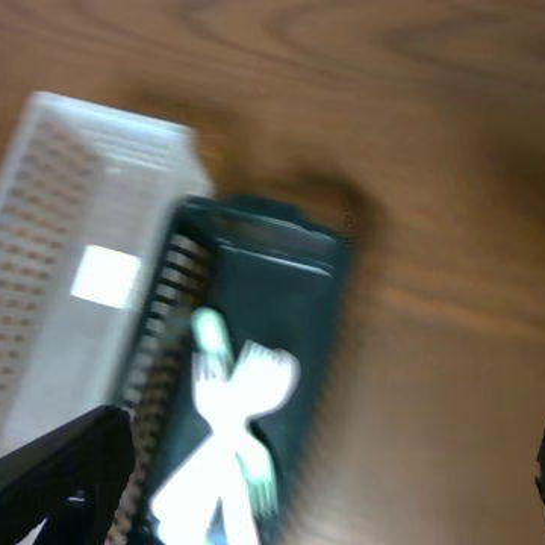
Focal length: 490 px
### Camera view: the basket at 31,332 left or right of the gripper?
Left.

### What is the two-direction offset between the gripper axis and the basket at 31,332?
Left 24.6 cm, down 13.9 cm.

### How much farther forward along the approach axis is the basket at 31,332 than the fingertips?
Around 26.6 cm.

